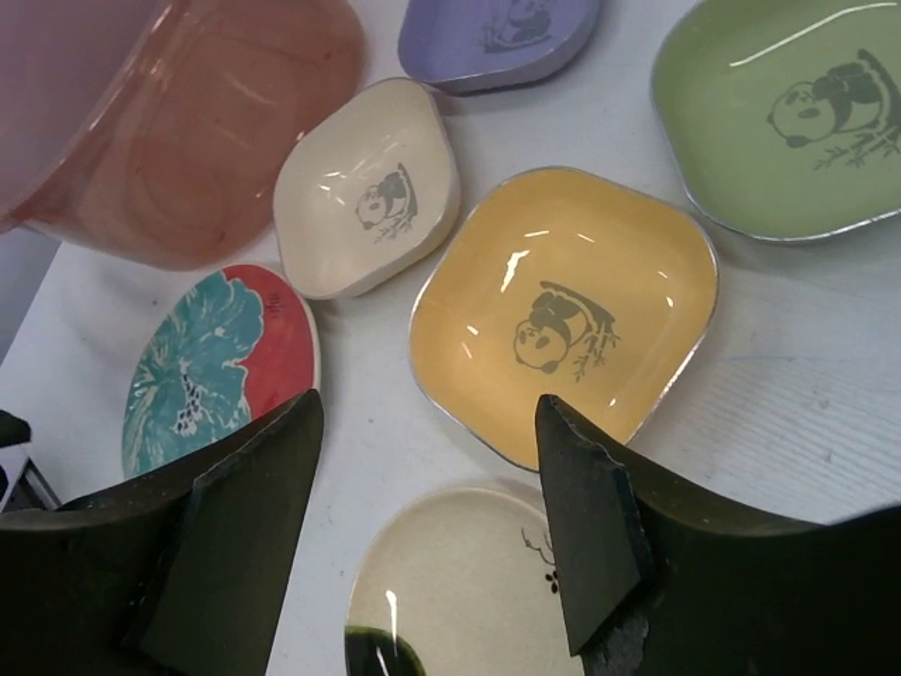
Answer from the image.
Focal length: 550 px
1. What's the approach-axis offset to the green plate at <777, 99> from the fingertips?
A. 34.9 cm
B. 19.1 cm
B
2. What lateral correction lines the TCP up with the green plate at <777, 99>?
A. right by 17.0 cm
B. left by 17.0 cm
A
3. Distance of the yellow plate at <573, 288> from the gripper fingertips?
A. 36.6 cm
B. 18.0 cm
B
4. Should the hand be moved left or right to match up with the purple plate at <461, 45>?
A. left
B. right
B
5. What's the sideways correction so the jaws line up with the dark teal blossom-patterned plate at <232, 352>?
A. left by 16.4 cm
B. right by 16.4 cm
A
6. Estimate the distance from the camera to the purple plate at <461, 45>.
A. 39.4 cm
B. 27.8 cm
A
